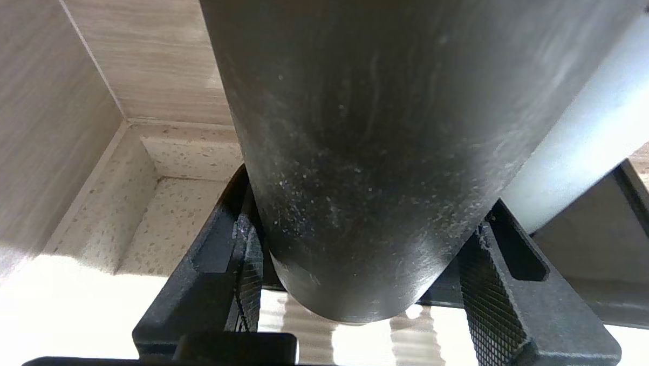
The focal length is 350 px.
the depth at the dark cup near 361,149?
0.072 meters.
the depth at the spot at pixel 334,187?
0.083 meters.
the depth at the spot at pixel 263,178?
0.096 meters.
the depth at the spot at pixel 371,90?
0.061 meters.
